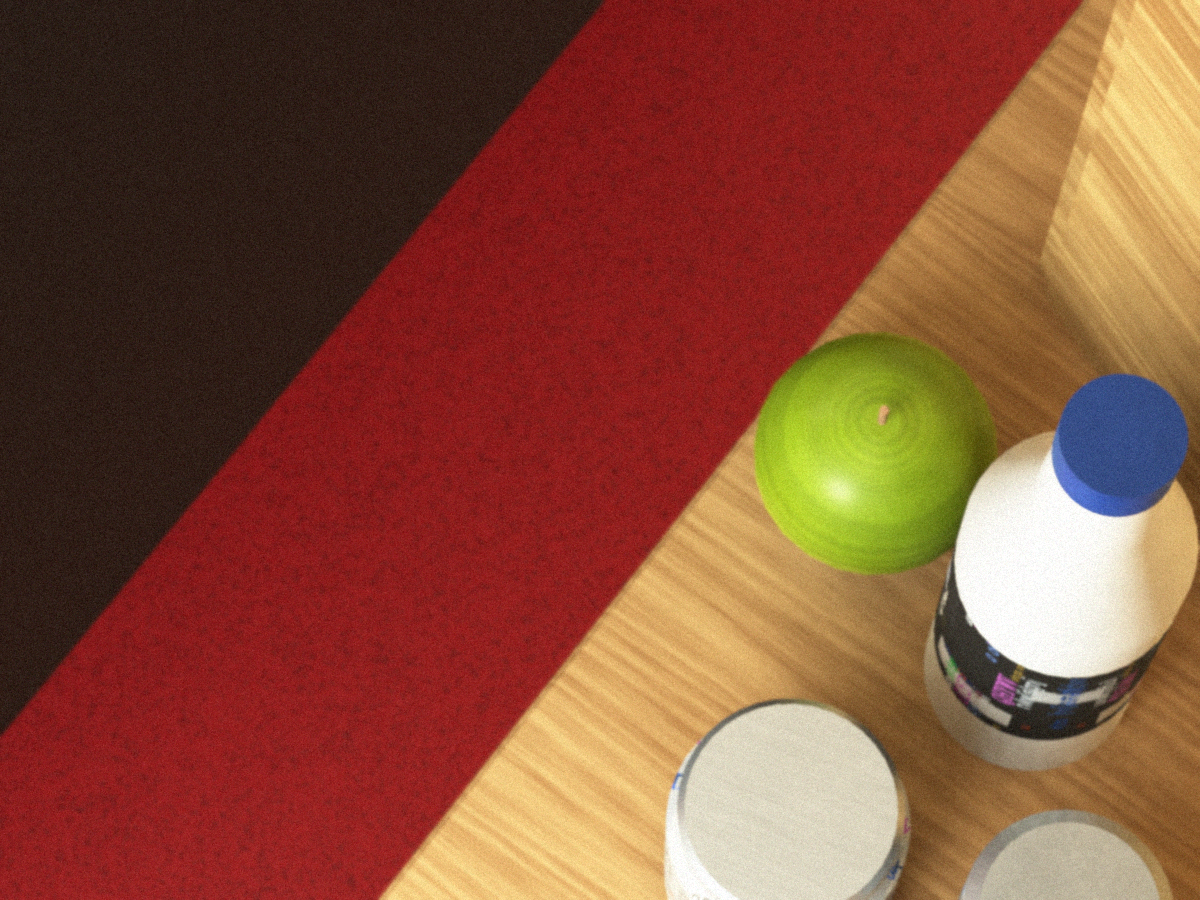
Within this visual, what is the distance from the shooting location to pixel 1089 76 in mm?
1196

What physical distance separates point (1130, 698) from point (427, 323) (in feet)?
3.419

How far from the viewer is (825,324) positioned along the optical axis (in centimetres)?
210.4

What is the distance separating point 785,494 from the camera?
1111 mm

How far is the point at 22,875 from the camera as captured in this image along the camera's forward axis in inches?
79.66

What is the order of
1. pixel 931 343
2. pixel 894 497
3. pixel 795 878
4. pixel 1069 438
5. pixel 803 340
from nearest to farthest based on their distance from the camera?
pixel 1069 438
pixel 795 878
pixel 894 497
pixel 931 343
pixel 803 340

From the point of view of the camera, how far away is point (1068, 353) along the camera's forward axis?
1.171 metres

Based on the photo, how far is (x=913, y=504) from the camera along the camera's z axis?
110.0 centimetres

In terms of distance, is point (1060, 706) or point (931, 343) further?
point (931, 343)

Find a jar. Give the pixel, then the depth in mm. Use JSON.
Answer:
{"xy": [786, 809], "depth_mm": 1037}

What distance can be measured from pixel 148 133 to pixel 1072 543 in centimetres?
78.2

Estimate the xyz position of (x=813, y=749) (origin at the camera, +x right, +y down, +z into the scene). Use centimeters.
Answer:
(5.6, 7.8, 104.2)

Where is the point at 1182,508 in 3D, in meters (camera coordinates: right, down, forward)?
(0.146, 0.015, 0.999)

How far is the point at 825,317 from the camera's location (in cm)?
210.5

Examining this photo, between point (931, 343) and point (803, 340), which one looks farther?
point (803, 340)

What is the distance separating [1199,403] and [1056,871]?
16.6 cm

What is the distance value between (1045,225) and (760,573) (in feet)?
0.449

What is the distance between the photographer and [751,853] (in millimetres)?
1034
